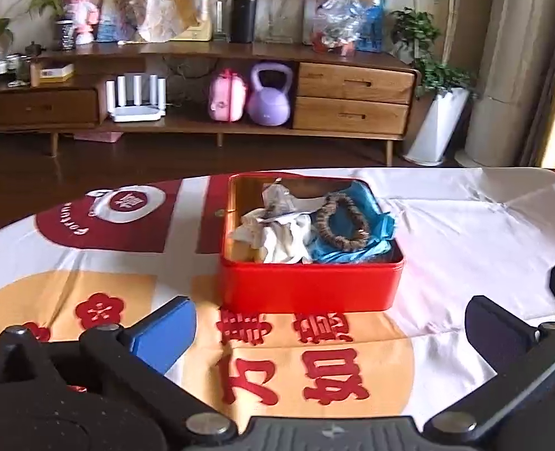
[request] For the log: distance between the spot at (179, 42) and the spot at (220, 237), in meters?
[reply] 1.460
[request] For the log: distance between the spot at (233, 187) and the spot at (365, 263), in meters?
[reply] 0.199
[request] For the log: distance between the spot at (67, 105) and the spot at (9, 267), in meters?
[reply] 1.388
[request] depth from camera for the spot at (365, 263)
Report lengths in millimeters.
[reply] 411
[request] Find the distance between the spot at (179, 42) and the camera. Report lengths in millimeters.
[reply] 1678
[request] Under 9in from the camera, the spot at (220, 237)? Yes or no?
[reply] No.
